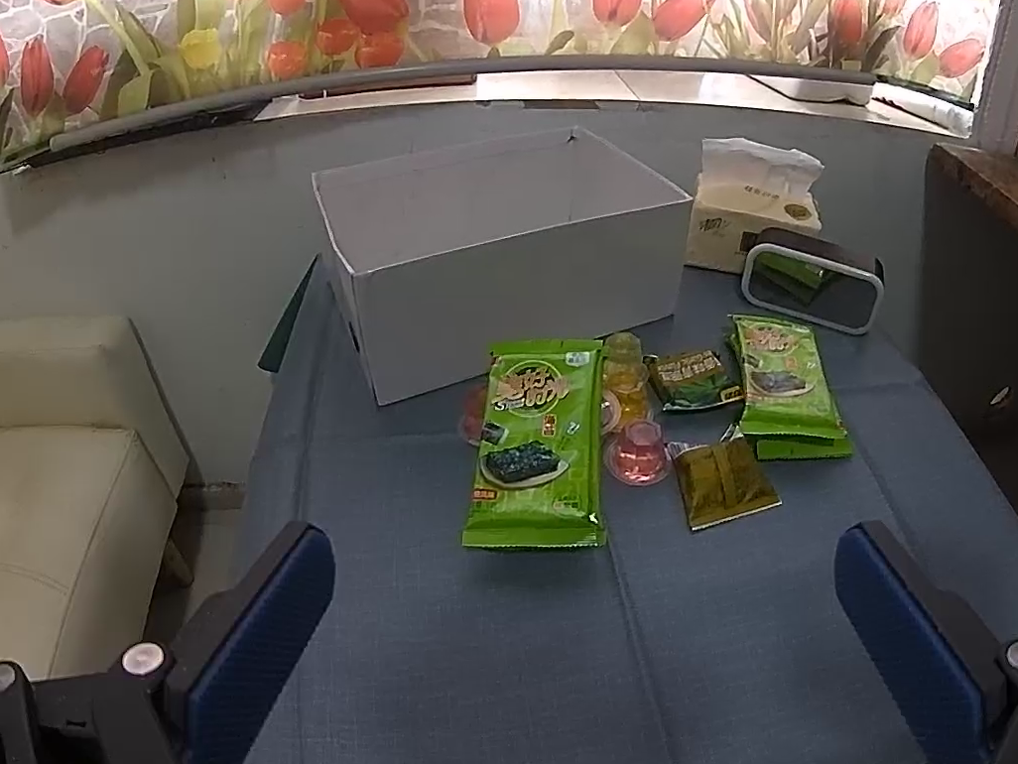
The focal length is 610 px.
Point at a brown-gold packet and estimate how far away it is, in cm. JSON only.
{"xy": [722, 481], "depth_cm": 39.9}
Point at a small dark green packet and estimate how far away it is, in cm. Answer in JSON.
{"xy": [693, 377], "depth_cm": 47.9}
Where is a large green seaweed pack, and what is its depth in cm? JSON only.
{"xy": [540, 442], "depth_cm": 37.9}
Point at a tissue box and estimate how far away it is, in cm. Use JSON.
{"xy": [752, 219], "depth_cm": 59.4}
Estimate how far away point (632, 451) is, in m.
0.411
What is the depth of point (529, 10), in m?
0.601
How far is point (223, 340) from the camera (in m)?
0.807
